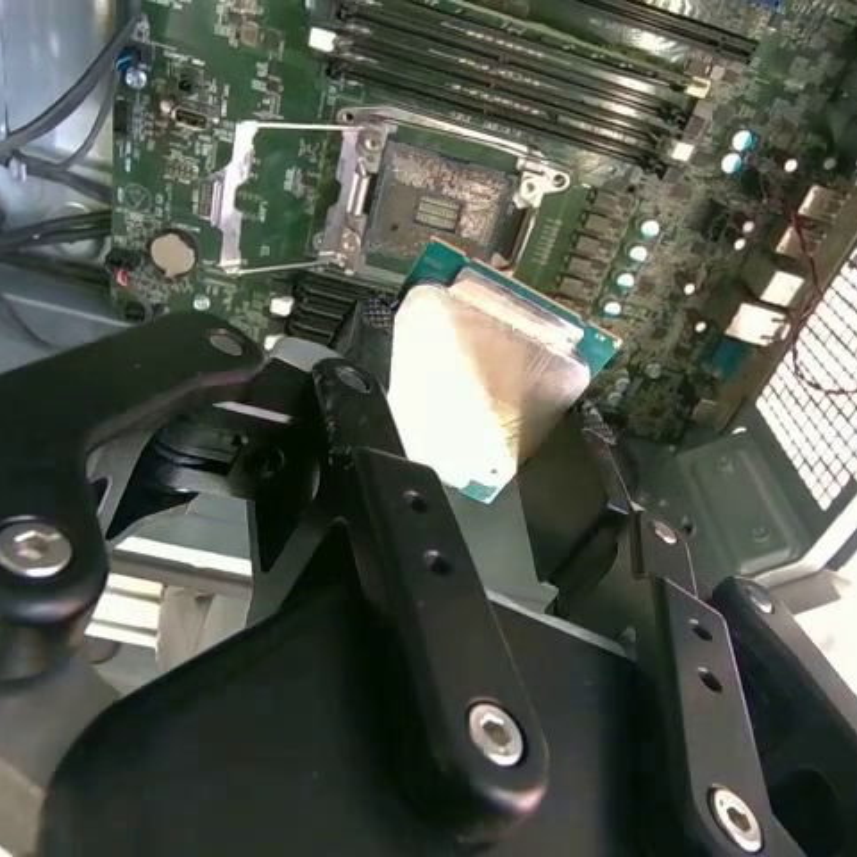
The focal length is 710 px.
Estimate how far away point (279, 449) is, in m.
0.109
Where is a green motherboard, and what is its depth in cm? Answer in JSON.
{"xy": [666, 125], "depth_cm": 28.8}
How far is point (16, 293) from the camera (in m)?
0.339
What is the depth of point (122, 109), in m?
0.294
